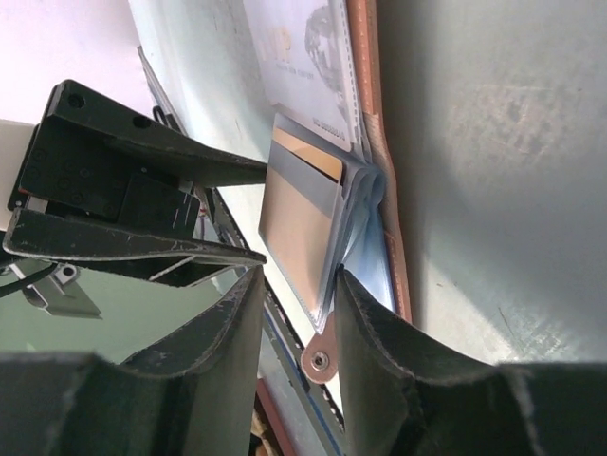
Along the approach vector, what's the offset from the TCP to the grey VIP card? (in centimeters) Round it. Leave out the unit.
5

